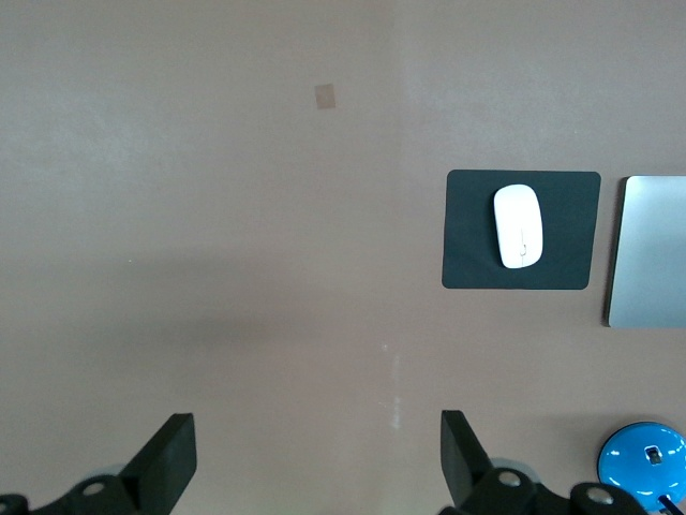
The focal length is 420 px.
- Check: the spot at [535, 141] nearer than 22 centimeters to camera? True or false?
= false
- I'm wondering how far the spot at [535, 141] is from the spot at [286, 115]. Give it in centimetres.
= 32.5
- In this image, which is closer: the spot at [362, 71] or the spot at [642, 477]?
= spot at [362, 71]
